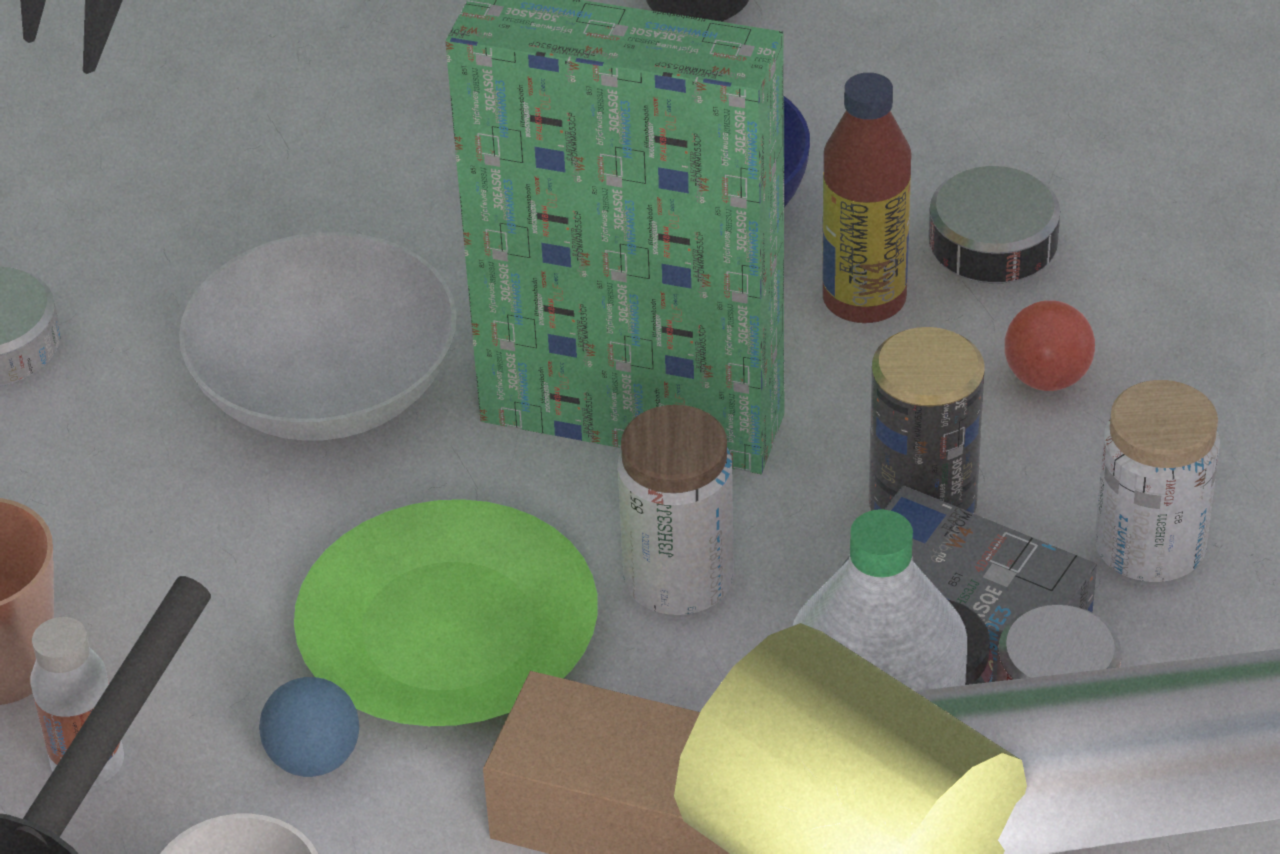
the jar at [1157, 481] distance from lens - 194 centimetres
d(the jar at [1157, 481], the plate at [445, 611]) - 43 centimetres
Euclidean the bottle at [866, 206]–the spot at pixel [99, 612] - 53 centimetres
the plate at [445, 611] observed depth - 201 centimetres
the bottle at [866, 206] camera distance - 211 centimetres
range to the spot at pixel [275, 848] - 179 centimetres
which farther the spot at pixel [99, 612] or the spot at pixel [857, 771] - the spot at pixel [99, 612]
